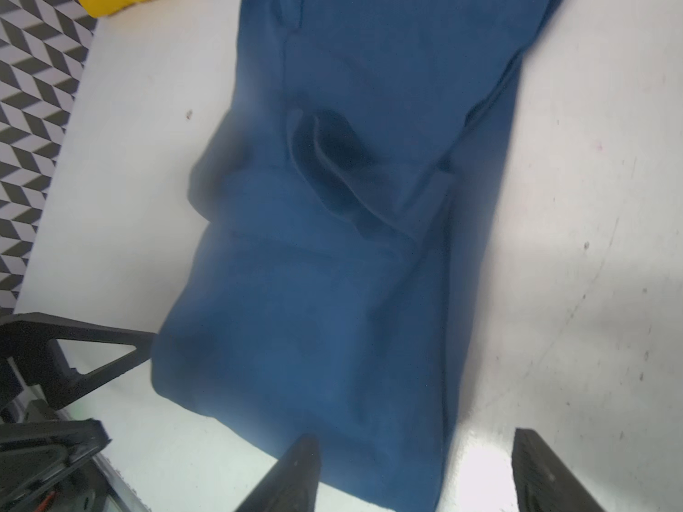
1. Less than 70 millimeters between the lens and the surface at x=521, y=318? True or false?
false
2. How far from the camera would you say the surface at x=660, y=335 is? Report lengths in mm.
108 millimeters
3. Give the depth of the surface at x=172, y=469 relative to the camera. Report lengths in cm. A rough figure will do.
26 centimeters
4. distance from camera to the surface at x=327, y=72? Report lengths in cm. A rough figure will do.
22 centimeters
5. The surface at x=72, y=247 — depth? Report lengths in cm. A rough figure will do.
42 centimeters
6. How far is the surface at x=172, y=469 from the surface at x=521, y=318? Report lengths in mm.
279 millimeters
